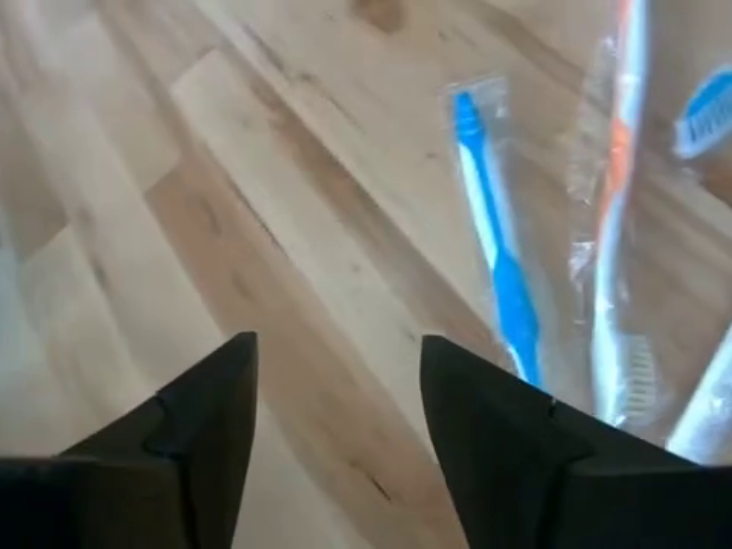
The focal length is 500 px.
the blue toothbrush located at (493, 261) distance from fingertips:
105 mm
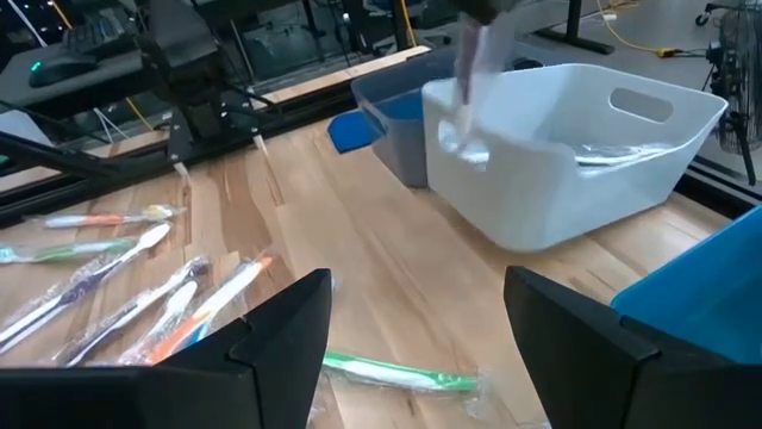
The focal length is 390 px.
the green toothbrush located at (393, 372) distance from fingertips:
149 mm
